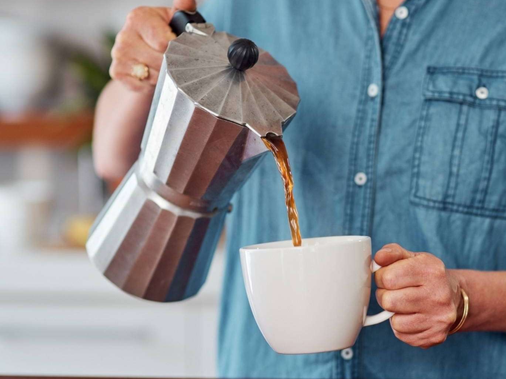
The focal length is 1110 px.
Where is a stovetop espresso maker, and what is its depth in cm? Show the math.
Position in the image: (190, 160)
Opposite edges: (133, 292), (244, 39)
Apparent size = sqrt((244 - 133)^2 + (292 - 39)^2) = 276 px
Actual size: about 22.1 cm
Depth = focal length * actual size / apparent size = 1110 * 22.1 / 276 = 88.9 cm
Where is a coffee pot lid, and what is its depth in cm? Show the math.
Position in the image: (233, 78)
Opposite edges: (171, 41), (292, 116)
Apparent size = sqrt((292 - 171)^2 + (116 - 41)^2) = 142 px
Actual size: about 10.9 cm
Depth = focal length * actual size / apparent size = 1110 * 10.9 / 142 = 85.2 cm
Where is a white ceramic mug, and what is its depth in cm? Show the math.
Position in the image: (311, 292)
Opposite edges: (245, 289), (392, 313)
Apparent size = sqrt((392 - 245)^2 + (313 - 289)^2) = 149 px
Actual size: about 11.2 cm
Depth = focal length * actual size / apparent size = 1110 * 11.2 / 149 = 83.4 cm
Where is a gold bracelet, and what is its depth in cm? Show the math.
Position in the image: (463, 312)
Opposite edges: (456, 332), (466, 292)
Apparent size = sqrt((466 - 456)^2 + (332 - 292)^2) = 41 px
Actual size: about 3.4 cm
Depth = focal length * actual size / apparent size = 1110 * 3.4 / 41 = 92.0 cm
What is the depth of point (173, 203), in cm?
90.5
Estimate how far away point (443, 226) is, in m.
1.06
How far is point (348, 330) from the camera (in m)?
0.86
